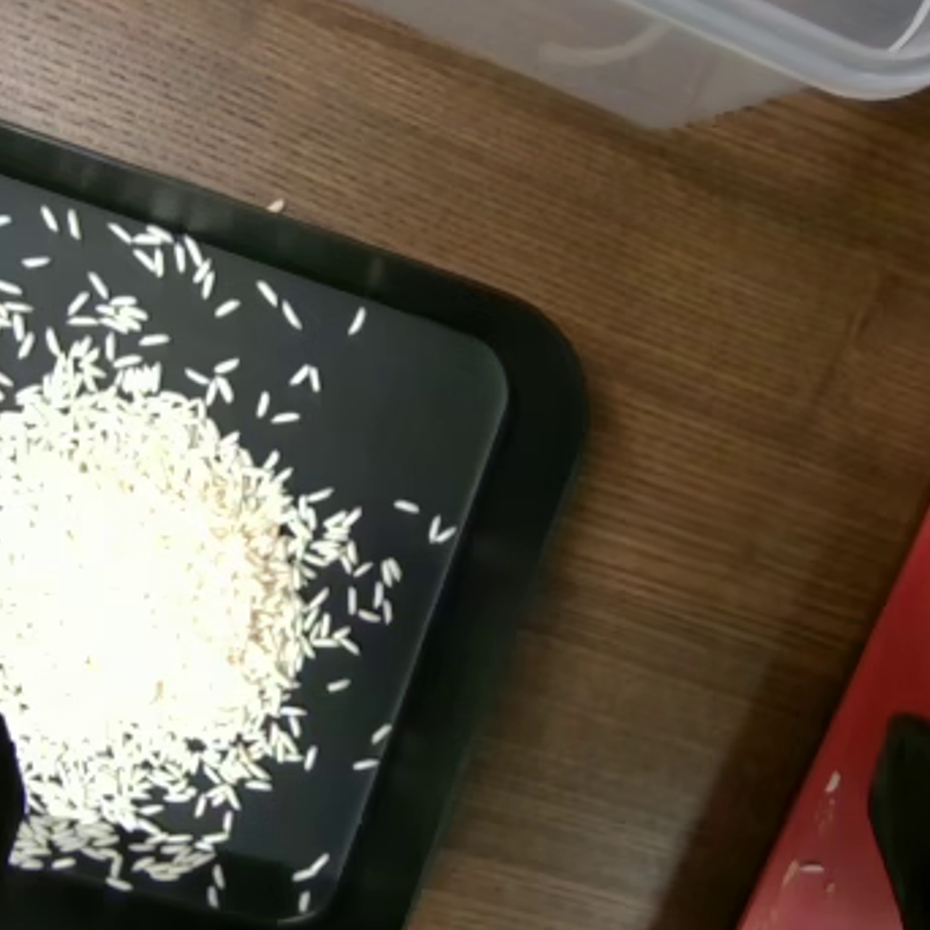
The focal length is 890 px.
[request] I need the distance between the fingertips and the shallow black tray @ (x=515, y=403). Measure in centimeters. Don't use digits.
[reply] Thirteen centimetres
